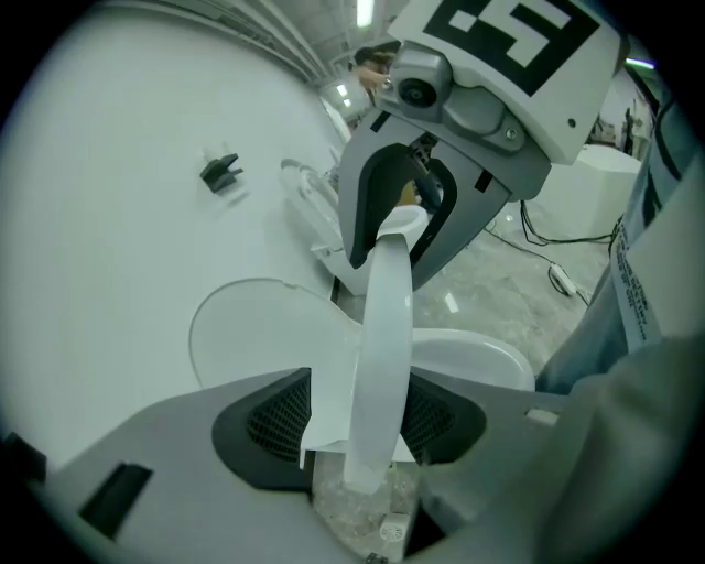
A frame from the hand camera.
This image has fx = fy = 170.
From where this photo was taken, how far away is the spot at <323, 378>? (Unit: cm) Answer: ~37.0 centimeters
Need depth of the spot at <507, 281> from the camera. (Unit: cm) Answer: ~79.0 centimeters
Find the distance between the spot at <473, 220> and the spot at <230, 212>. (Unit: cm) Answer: ~80.0 centimeters
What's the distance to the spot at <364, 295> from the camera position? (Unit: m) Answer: ~1.216 meters
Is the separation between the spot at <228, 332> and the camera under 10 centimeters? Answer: No
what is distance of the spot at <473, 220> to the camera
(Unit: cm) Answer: ~7.8 centimeters
